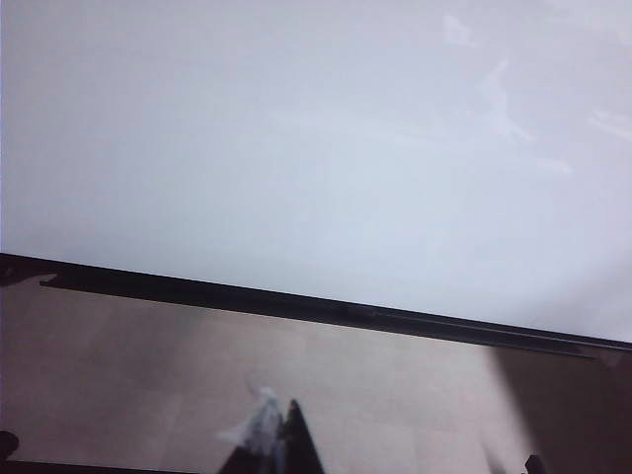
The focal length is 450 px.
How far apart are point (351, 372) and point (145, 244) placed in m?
0.46

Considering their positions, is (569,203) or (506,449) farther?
(506,449)

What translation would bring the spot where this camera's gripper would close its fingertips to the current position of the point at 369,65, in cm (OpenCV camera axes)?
(4.9, -18.7, 29.4)

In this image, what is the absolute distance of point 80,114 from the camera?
0.41 metres

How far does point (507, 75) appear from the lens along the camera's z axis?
0.40 meters

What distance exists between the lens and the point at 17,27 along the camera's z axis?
14.84 inches

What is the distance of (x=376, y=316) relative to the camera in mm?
506

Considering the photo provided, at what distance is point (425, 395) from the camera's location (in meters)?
0.81

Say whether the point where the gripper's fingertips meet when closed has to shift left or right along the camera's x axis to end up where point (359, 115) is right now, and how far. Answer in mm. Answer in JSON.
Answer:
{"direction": "right", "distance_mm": 42}

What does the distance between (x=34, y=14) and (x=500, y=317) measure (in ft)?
1.81

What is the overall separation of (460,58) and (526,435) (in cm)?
68.8

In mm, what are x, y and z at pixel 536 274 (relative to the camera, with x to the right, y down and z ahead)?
(235, 40, 500)

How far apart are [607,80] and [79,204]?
51.4cm

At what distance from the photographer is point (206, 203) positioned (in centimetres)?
45.9

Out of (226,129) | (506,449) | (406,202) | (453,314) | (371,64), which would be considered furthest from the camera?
(506,449)

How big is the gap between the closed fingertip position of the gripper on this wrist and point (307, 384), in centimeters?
70.0

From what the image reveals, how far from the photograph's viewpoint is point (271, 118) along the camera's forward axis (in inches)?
16.38

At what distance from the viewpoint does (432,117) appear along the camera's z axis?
0.41 m

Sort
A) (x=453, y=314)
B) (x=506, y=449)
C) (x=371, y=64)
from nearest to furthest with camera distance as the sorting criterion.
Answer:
(x=371, y=64)
(x=453, y=314)
(x=506, y=449)

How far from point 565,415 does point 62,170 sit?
90.0 centimetres

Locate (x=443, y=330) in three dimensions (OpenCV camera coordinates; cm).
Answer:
(13.6, 10.5, 51.2)

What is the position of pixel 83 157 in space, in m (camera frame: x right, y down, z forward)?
(-0.232, -0.078, 0.434)

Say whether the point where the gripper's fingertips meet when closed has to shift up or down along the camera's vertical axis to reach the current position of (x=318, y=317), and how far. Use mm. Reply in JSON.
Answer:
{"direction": "down", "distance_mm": 51}

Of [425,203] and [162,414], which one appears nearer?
[425,203]

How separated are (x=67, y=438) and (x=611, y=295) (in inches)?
29.21

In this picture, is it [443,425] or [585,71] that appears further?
[443,425]

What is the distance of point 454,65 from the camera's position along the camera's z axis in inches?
15.37
